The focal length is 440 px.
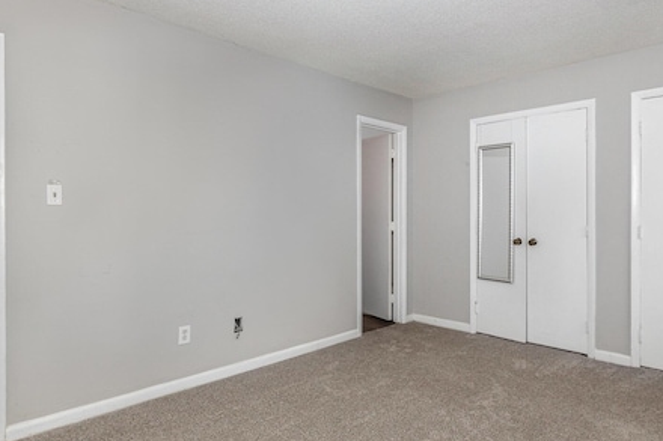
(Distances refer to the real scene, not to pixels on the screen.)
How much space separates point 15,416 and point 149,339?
0.74 m

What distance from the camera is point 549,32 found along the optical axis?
117 inches

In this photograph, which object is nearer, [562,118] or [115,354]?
[115,354]

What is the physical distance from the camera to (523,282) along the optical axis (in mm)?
4020

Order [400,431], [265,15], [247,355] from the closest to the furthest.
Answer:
[400,431], [265,15], [247,355]

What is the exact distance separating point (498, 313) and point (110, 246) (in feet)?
11.1

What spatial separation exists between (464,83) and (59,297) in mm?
3767

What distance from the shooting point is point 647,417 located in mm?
2453

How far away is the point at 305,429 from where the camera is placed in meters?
2.53

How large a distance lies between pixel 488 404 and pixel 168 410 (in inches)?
79.4

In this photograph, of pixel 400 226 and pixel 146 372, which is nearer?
pixel 146 372

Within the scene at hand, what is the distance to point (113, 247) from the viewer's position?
9.62ft

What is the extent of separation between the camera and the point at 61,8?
2720 millimetres

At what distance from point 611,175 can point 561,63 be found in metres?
1.07

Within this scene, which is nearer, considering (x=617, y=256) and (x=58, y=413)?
(x=58, y=413)

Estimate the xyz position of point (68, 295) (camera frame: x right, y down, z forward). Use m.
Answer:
(-1.52, 0.44, 2.78)

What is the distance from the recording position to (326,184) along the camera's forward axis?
410cm

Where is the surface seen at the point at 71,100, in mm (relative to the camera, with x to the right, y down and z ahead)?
(-1511, -714, 2773)

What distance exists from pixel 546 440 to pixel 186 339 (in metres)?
2.39

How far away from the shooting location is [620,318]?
11.0 feet

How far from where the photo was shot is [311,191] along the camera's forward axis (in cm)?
399

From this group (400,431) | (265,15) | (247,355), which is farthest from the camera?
(247,355)

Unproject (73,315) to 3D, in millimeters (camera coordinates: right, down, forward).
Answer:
(-1503, 558, 2794)
